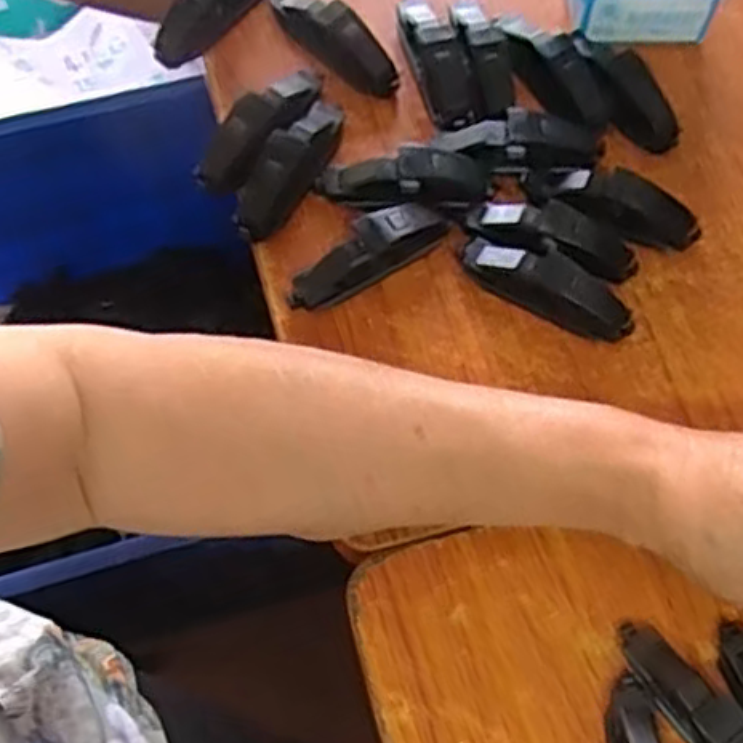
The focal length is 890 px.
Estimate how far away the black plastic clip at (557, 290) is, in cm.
38.3
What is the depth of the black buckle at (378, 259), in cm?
38.2
